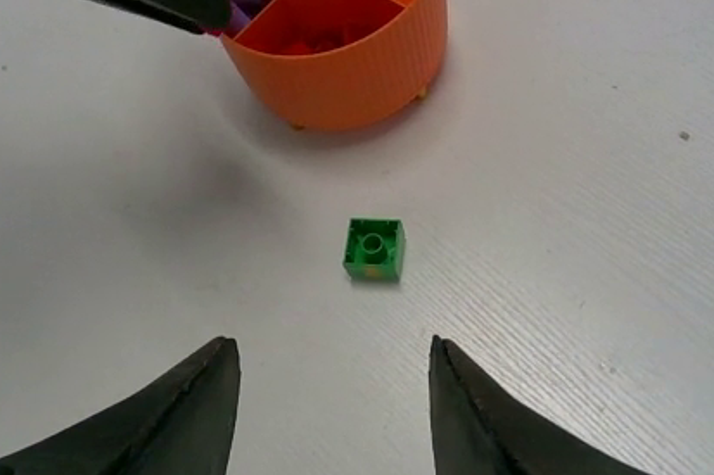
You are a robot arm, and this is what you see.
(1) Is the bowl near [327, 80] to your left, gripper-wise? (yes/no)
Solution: Yes
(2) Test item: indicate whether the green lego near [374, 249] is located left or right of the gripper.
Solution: Right
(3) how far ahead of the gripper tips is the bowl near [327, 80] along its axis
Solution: 26 centimeters
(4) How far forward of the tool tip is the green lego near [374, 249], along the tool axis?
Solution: 20 centimeters
